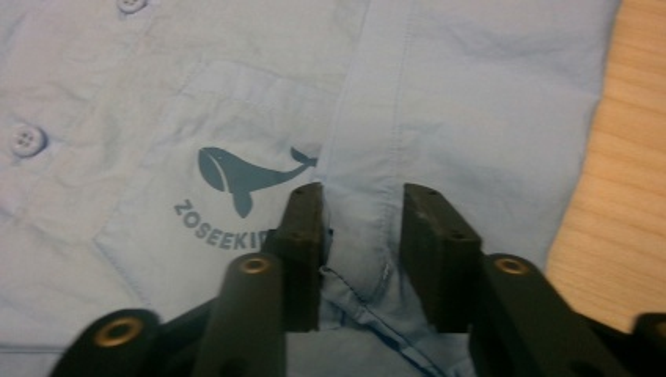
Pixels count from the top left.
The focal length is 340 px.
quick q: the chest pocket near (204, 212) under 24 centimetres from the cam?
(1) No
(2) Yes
2
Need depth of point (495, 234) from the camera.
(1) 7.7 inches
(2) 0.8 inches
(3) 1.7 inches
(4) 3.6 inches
4
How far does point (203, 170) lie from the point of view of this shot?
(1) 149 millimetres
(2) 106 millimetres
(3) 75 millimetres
2
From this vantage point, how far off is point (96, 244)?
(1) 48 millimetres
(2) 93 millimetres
2
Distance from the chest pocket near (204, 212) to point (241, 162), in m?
0.018 metres.
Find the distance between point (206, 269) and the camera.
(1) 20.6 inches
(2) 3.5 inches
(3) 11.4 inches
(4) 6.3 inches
2
